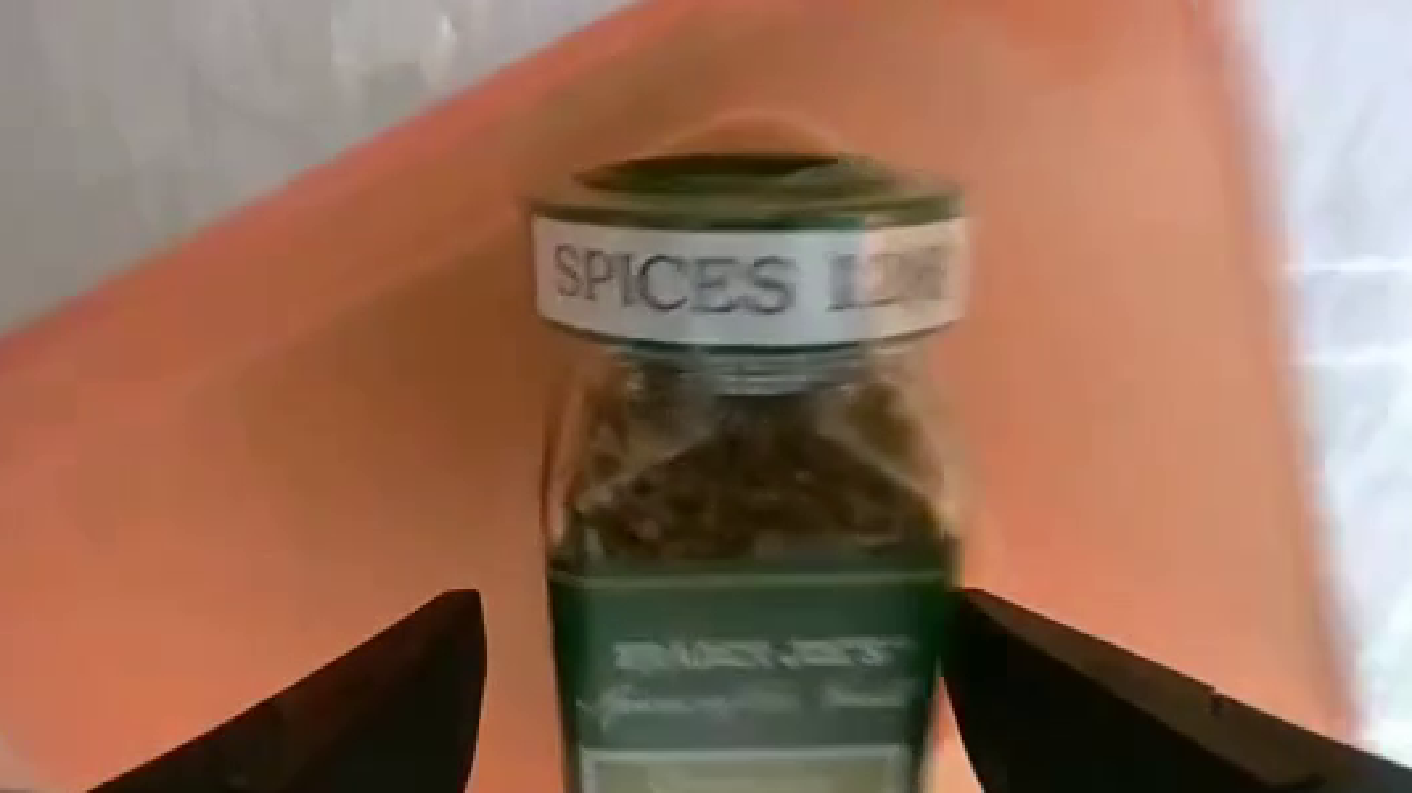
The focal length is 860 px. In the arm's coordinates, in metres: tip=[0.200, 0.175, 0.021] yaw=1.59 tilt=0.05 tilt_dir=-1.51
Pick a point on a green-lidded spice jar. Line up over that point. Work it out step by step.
Green-lidded spice jar: pixel (746, 503)
Where the gripper would land: (722, 624)
Error right in the image ≈ 0.001 m
Error up in the image ≈ 0.023 m
Image right, in the arm's axes = (cos(yaw), sin(yaw)) = (cos(1.59), sin(1.59)) = (-0.019, 1.000)
Image up, in the arm's axes = (-sin(yaw), cos(yaw)) = (-1.000, -0.019)
Move = error right · image right + error up · image up = 0.001 · (-0.019, 1.000) + 0.023 · (-1.000, -0.019) = (-0.023, 0.001) m
Goal = tip + move = (0.200, 0.175) + (-0.023, 0.001) = (0.177, 0.176) m
Length of the move = √((-0.023)² + 0.001²) = 0.023 m
Lined up to begin with (within 0.02 m)? 0.023 ≥ 0.02, so no
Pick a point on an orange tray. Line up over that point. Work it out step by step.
Orange tray: pixel (257, 453)
Where the gripper would land: (722, 624)
Error right in the image ≈ -0.073 m
Error up in the image ≈ 0.011 m
Image right, in the arm's axes = (cos(yaw), sin(yaw)) = (cos(1.59), sin(1.59)) = (-0.019, 1.000)
Image up, in the arm's axes = (-sin(yaw), cos(yaw)) = (-1.000, -0.019)
Move = error right · image right + error up · image up = -0.073 · (-0.019, 1.000) + 0.011 · (-1.000, -0.019) = (-0.010, -0.073) m
Goal = tip + move = (0.200, 0.175) + (-0.010, -0.073) = (0.190, 0.102) m
Length of the move = √((-0.010)² + (-0.073)²) = 0.074 m
Lined up to begin with (within 0.02 m)? 0.074 ≥ 0.02, so no
